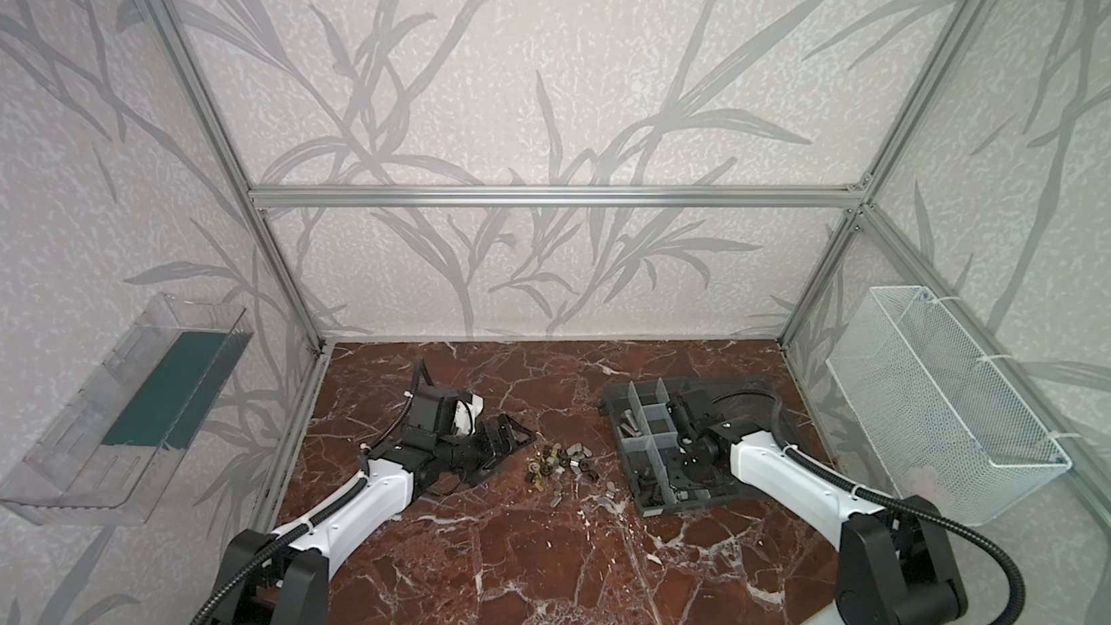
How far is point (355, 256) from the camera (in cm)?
109.6
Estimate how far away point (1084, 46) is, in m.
0.613
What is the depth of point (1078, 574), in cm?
61.8
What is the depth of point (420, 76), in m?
0.828
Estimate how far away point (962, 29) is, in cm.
74.6
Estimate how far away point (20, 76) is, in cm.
55.6
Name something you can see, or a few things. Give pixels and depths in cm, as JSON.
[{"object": "white wire mesh basket", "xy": [975, 451], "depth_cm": 61.8}, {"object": "pink object in basket", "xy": [921, 482], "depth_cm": 75.8}]
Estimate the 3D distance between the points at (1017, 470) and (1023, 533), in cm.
16.3
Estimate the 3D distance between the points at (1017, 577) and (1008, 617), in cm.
4.0
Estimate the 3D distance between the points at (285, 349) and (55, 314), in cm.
56.2
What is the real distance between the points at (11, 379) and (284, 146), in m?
0.578
